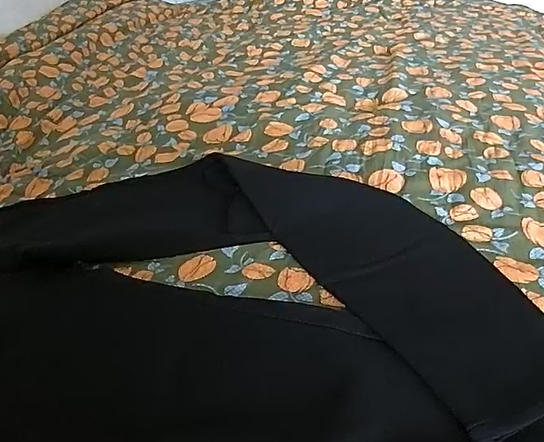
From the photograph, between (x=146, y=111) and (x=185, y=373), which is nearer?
(x=185, y=373)

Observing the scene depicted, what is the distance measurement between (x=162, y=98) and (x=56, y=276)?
568 mm

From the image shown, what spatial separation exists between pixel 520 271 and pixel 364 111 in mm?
430

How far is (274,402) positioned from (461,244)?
25.3 cm

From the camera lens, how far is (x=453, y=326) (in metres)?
0.373

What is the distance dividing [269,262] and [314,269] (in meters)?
0.050

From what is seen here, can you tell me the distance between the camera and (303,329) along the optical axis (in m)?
0.399

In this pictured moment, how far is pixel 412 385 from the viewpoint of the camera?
32.7 cm

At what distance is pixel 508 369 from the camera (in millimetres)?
323

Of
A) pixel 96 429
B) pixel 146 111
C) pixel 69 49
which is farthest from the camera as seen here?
pixel 69 49

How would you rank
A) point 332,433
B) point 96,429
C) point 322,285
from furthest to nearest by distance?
1. point 322,285
2. point 96,429
3. point 332,433

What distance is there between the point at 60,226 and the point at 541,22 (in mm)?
1468

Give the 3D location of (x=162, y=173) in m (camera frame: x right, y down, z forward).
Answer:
(-0.153, -0.071, 0.698)

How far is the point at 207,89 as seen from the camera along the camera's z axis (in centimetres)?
99.6

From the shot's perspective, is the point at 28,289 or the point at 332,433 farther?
the point at 28,289

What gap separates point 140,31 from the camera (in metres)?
1.538

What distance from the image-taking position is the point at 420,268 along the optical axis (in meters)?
0.443

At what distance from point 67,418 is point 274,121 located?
56.7 centimetres

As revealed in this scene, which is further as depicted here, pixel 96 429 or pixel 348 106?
pixel 348 106

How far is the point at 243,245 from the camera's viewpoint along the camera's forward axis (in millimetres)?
523

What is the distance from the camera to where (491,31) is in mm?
1205

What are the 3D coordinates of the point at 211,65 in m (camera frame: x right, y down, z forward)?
(-0.140, -0.378, 1.149)

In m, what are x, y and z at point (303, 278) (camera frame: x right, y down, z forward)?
(0.030, 0.054, 0.466)
